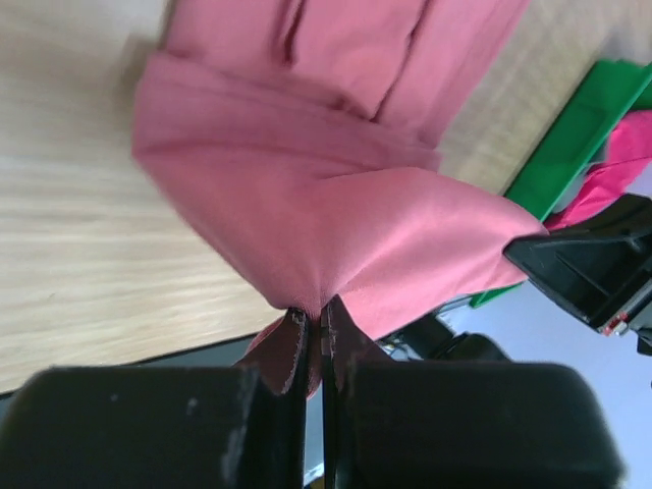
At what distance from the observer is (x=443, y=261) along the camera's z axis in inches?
8.17

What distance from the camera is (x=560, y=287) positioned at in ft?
0.92

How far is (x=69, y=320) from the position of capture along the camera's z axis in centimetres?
21.1

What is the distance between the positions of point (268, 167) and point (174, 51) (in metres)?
0.06

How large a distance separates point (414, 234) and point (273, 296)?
78mm

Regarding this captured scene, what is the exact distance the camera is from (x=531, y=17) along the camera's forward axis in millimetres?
324

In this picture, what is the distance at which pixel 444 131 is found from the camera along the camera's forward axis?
0.34m

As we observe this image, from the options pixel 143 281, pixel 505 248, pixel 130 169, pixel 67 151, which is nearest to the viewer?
pixel 67 151

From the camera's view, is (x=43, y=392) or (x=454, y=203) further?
(x=454, y=203)

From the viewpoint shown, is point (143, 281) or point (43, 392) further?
point (143, 281)

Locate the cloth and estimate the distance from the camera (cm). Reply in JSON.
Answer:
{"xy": [336, 218], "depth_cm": 15.5}

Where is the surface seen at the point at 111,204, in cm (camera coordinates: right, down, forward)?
(-10.1, -2.0, 18.6)

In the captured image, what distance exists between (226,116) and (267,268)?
0.310 ft

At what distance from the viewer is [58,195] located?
16.8 cm

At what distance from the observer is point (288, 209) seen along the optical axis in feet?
0.52

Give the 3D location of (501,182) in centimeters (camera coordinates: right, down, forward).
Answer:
(22.9, -8.4, 52.1)

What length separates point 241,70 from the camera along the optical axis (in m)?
0.19

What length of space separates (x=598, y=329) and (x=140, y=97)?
0.30 metres
